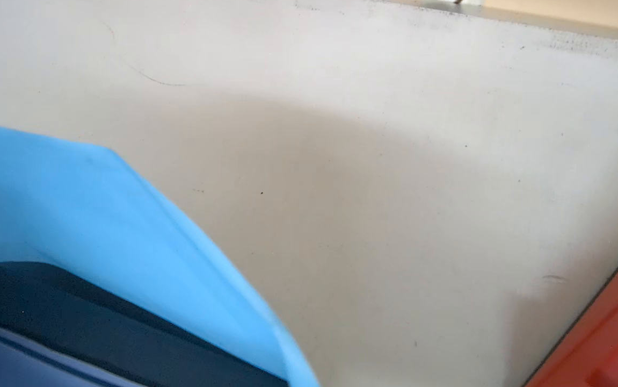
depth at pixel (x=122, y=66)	0.353 m
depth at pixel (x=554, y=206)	0.259 m
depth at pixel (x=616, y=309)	0.188 m
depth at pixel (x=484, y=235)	0.252 m
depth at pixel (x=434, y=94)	0.314 m
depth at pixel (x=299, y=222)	0.265 m
